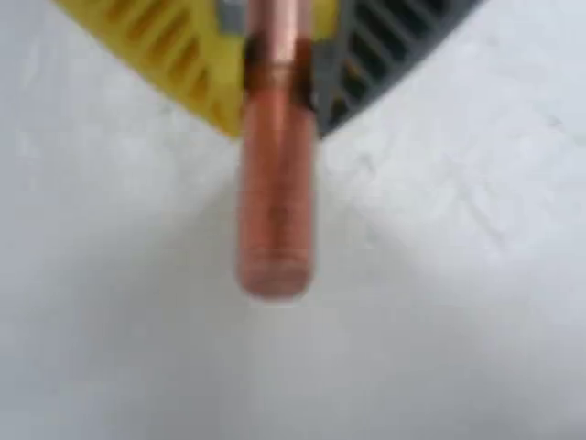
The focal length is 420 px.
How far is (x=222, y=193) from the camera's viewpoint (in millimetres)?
135

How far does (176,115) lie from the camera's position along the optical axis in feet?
0.413

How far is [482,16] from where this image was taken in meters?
0.111

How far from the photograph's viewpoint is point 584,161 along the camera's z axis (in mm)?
122

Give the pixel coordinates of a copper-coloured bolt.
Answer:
(273,211)
